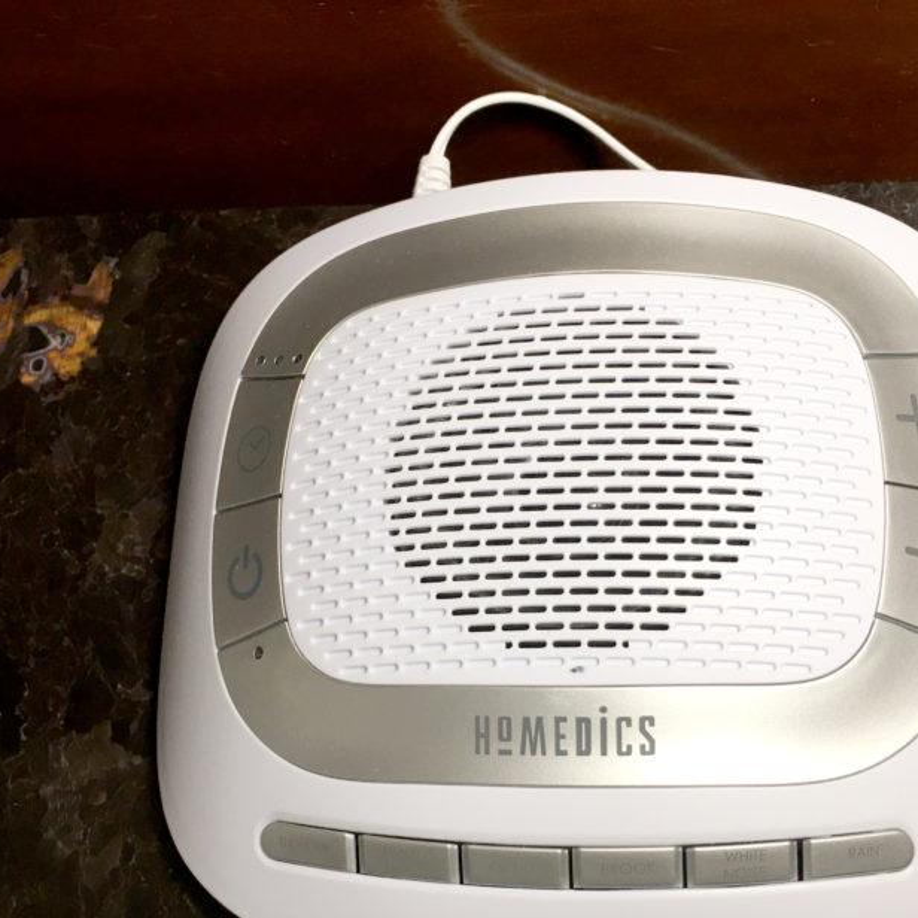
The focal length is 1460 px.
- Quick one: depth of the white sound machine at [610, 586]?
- 24.8cm
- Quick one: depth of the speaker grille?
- 25.2cm
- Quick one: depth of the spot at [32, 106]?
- 31.3cm
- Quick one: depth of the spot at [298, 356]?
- 28.3cm
